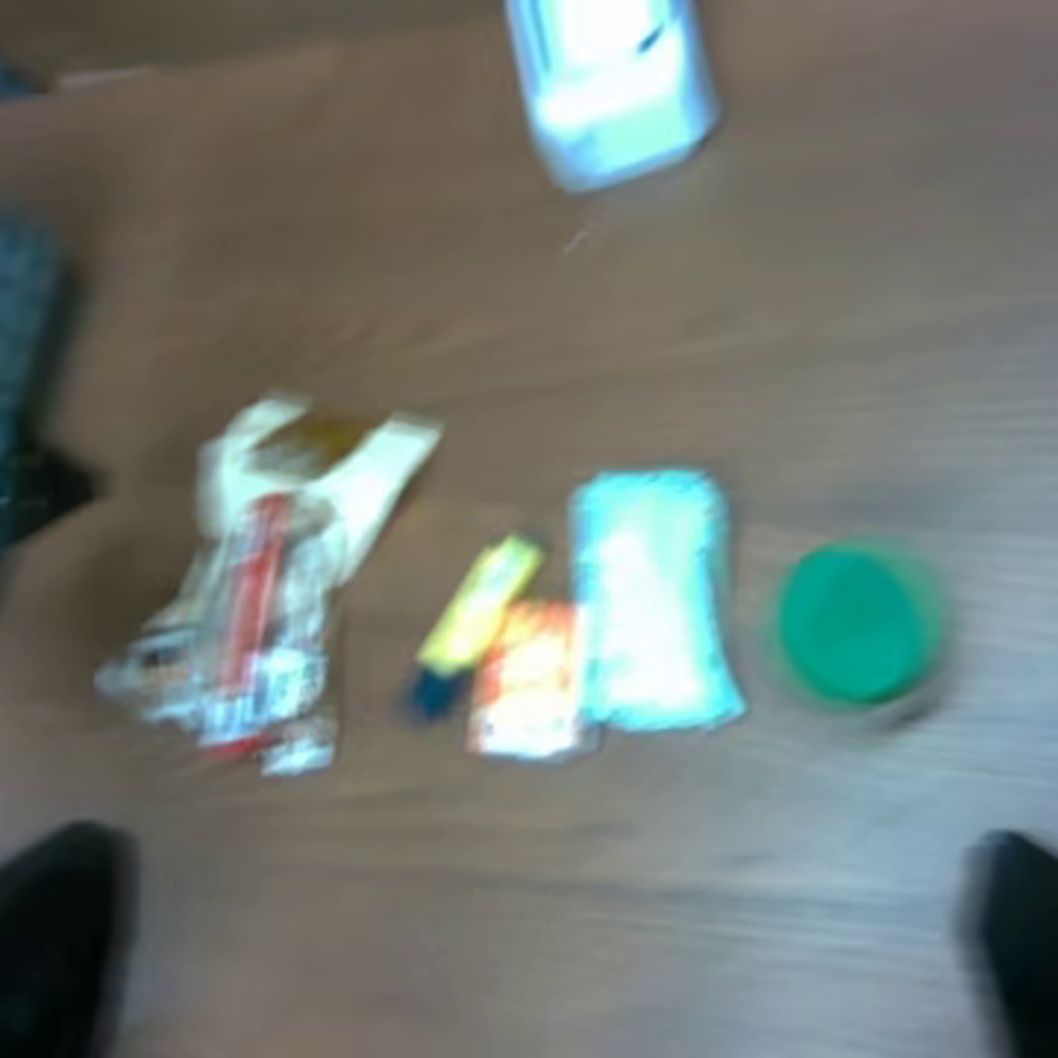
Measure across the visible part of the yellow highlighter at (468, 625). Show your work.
Physical size ≈ 11.6 cm
Endpoints: (417, 710), (523, 538)
Size in pixels = √((523 - 417)² + (710 - 538)²) = 202 px
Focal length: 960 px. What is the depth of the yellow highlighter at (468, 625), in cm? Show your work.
Distance from the camera = focal length · physical size / size in pixels = 960 · 11.6 / 202 = 55.1 cm
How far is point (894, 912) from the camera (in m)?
0.42
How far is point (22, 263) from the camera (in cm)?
70.3
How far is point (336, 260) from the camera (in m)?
0.67
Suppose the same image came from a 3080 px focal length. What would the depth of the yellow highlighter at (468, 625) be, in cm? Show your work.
Distance from the camera = focal length · physical size / size in pixels = 3080 · 11.6 / 202 = 176.9 cm
